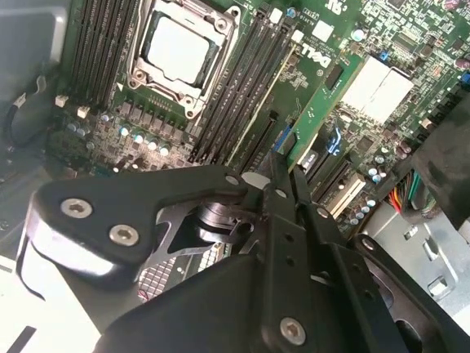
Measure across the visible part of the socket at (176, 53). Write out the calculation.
True size ≈ 7.7 cm
Edge pixels: (133, 43), (224, 65)
Size in pixels = √((224 − 133)² + (65 − 43)²) = 94 px
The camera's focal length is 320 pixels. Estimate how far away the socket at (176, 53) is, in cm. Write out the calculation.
Depth = focal length × true size ÷ size in pixels = 320 × 7.7 ÷ 94 = 26.2 cm
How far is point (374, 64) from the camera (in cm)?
25.4
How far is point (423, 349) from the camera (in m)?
0.094
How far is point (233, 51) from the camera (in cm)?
26.5
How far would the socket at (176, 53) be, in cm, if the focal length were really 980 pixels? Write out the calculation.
Depth = focal length × true size ÷ size in pixels = 980 × 7.7 ÷ 94 = 80.3 cm
